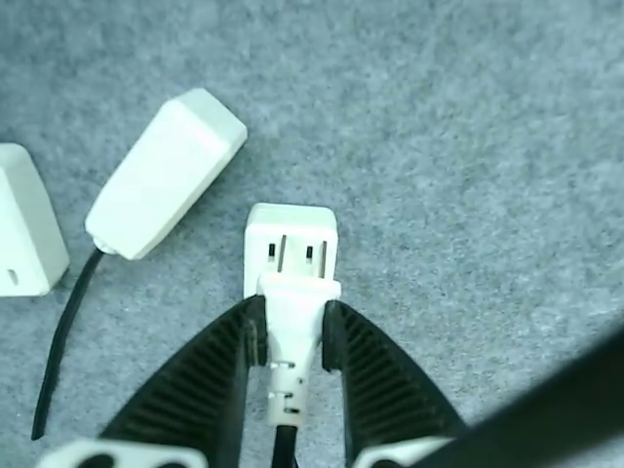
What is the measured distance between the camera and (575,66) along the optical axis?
0.130 metres

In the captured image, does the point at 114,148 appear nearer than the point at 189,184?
No

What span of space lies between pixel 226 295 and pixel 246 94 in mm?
77

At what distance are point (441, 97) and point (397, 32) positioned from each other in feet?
0.076

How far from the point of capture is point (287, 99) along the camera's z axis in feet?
0.446

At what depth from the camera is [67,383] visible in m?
0.194

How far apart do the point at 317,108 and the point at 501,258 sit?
0.086m

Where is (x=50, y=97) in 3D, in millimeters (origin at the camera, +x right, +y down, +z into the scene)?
(-84, -43, 137)

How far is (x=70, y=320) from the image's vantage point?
0.563 ft

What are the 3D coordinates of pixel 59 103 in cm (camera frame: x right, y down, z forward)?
(-8.2, -4.1, 13.8)

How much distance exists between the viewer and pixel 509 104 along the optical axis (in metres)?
0.136

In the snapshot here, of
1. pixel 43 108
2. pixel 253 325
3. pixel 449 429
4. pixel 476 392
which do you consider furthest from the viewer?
pixel 476 392

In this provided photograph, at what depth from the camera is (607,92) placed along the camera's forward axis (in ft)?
0.438

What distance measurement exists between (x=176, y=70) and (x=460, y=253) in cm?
11.3

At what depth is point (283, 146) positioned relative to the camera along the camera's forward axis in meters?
0.143

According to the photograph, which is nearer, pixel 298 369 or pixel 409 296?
pixel 298 369

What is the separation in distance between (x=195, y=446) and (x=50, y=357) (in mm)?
139

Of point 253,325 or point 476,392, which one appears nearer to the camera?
point 253,325

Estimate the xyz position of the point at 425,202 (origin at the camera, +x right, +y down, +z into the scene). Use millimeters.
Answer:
(36, -11, 151)

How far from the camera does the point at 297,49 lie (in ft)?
0.424

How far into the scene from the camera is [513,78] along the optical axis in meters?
0.132

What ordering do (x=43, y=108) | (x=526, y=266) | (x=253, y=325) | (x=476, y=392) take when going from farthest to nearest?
(x=476, y=392)
(x=526, y=266)
(x=43, y=108)
(x=253, y=325)

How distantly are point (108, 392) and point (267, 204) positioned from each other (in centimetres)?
12.0
